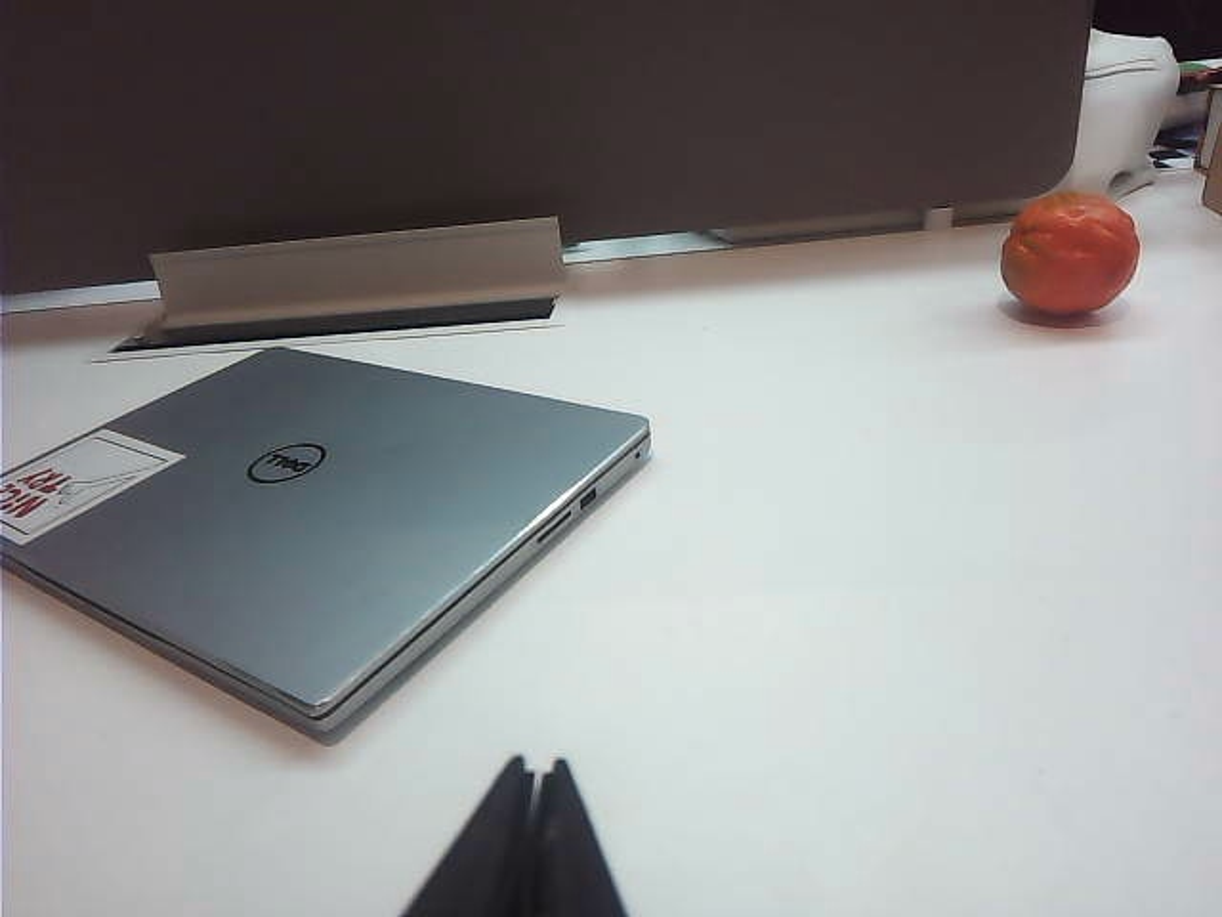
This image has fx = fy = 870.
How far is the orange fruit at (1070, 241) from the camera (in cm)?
52.3
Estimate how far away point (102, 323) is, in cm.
79.5
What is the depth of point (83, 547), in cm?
41.1
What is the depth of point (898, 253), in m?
0.704
